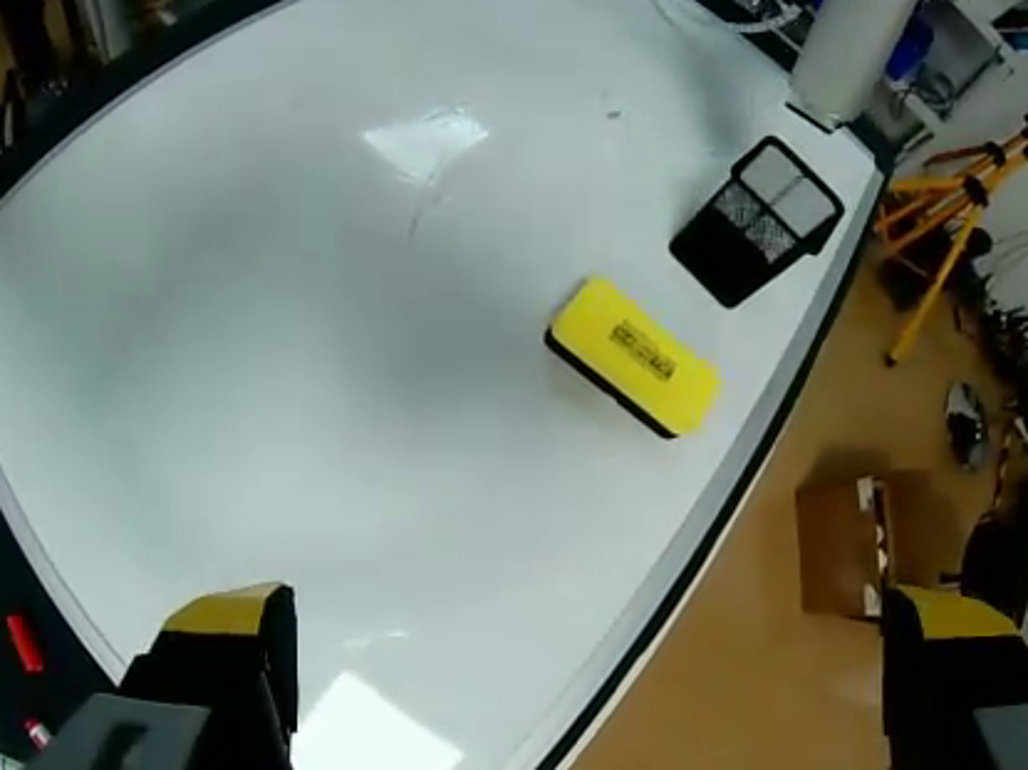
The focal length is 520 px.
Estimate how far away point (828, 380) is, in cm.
148.5
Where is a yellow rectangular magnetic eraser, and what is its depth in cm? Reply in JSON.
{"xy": [603, 333], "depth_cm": 31.7}
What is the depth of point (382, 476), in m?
0.269
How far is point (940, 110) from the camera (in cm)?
140.6
